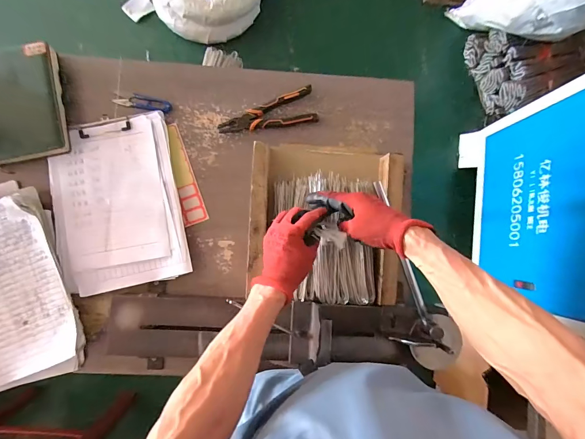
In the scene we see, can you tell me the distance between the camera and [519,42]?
3.796 feet

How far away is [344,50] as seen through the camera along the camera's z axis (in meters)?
1.328

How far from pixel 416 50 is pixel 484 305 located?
4.192ft

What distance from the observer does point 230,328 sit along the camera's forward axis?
1.351 feet

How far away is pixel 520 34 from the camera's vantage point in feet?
3.659

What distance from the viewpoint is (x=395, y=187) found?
0.569 meters

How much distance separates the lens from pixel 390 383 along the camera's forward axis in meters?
0.363

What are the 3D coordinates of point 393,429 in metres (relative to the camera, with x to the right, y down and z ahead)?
(0.084, 0.175, 0.270)

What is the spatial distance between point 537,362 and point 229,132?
564 mm

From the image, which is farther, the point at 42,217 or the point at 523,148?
the point at 523,148

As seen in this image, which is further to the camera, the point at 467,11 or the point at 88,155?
the point at 467,11

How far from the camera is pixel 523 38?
1.154 metres

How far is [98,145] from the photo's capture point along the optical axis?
1.959ft

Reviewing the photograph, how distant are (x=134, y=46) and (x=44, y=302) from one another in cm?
110.0

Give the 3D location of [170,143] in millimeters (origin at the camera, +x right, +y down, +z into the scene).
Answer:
(-228, -142, 606)

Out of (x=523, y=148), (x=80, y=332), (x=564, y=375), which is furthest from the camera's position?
(x=523, y=148)

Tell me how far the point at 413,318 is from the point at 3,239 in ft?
2.319

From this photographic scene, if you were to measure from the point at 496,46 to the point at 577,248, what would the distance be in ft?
2.702

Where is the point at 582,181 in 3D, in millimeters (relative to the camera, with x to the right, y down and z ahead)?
(721, -94, 806)

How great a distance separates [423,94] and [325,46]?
0.447 metres

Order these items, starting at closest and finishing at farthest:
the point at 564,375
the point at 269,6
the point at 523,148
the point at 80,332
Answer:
the point at 564,375 < the point at 80,332 < the point at 523,148 < the point at 269,6

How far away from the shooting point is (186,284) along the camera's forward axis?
60.4 centimetres

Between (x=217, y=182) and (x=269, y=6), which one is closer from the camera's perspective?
(x=217, y=182)
